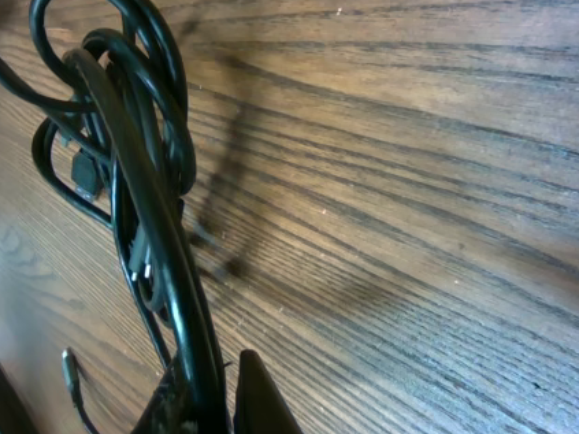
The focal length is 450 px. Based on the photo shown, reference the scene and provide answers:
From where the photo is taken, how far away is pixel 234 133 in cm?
15.4

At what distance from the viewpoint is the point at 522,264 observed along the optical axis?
105 millimetres

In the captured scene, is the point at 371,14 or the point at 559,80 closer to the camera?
the point at 559,80

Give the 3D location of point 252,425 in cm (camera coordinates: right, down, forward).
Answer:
(-0.5, 2.9, 6.3)

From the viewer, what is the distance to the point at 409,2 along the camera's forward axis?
108 millimetres

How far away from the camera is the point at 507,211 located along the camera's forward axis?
4.13 inches

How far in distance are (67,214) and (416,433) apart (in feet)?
0.745

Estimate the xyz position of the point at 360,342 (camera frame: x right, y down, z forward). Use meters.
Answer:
(0.021, 0.038, 0.137)

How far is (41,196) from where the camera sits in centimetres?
28.6

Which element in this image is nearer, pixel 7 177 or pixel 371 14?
pixel 371 14

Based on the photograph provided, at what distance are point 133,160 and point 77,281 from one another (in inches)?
8.85

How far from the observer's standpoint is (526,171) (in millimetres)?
101

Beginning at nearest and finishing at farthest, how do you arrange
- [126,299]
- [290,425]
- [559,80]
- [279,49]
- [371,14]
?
[290,425] → [559,80] → [371,14] → [279,49] → [126,299]

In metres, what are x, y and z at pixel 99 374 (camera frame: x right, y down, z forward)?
(-0.123, 0.102, 0.275)

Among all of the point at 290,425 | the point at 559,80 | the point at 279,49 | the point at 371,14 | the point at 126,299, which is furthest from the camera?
the point at 126,299

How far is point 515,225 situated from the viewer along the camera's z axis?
104 mm

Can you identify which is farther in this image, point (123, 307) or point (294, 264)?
point (123, 307)

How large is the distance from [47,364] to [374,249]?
1.086ft

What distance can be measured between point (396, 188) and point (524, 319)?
4.2 cm

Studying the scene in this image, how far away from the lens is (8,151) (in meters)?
0.314

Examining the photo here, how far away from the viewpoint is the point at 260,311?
16.3cm

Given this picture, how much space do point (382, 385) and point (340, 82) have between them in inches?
3.47

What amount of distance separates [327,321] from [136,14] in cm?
10.9
